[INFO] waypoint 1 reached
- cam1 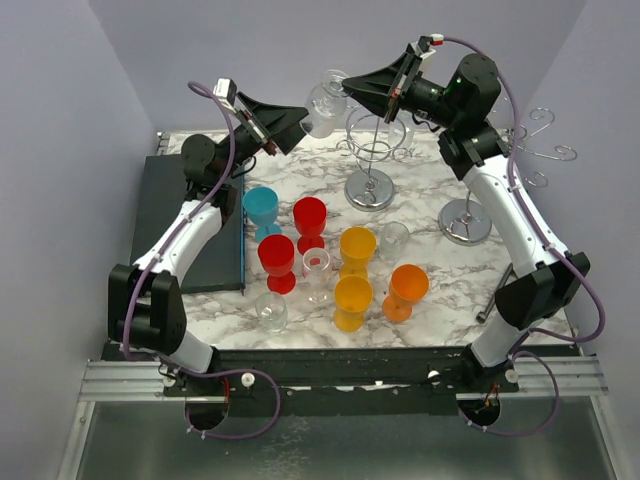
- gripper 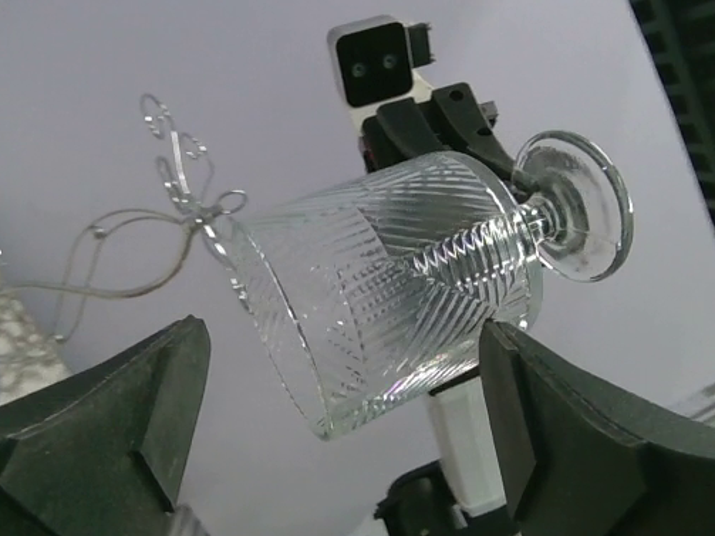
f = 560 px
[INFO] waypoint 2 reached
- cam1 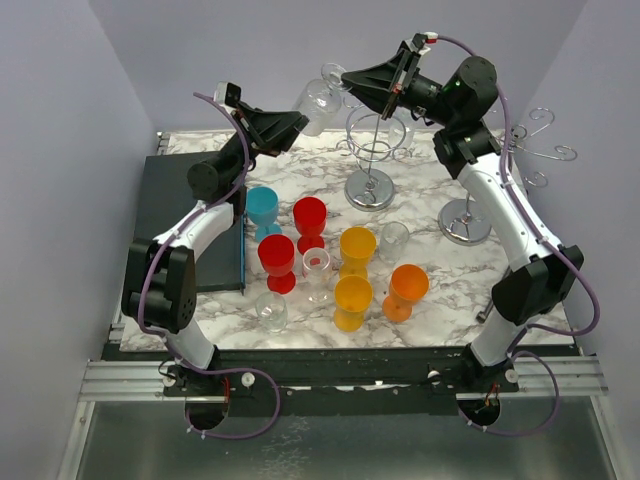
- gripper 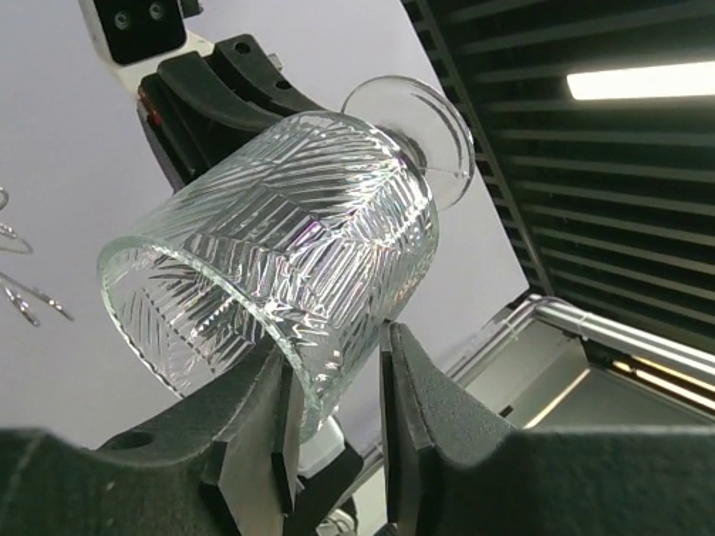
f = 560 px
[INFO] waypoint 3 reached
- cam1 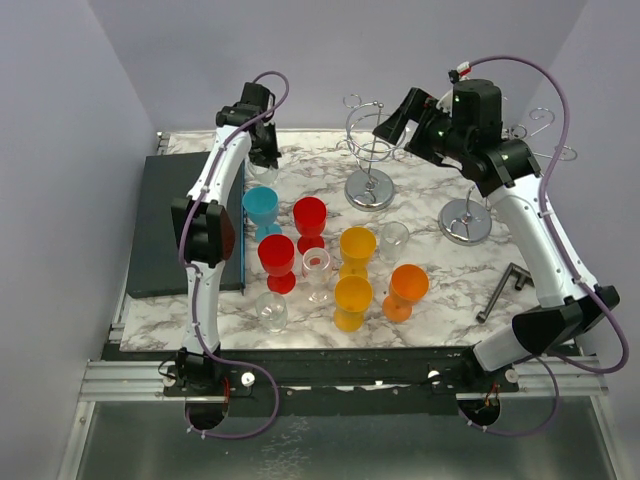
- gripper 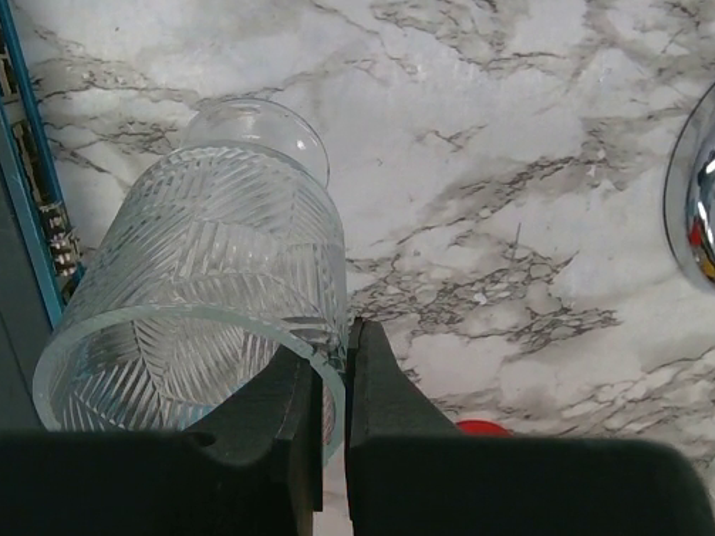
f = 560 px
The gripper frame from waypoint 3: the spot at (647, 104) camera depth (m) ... 0.274
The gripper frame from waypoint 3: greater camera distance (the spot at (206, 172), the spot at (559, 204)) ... spot at (559, 204)
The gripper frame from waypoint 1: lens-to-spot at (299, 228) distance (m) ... 0.139
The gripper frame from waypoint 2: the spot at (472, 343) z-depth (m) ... 1.020
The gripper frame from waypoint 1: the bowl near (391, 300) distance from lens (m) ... 0.134
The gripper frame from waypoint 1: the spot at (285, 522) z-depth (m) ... 0.905
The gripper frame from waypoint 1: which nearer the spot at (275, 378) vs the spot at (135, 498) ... spot at (135, 498)
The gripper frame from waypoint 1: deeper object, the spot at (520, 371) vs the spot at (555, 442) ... spot at (520, 371)
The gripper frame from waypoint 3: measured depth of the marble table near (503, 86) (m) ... 0.257
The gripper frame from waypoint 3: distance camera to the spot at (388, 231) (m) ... 0.274
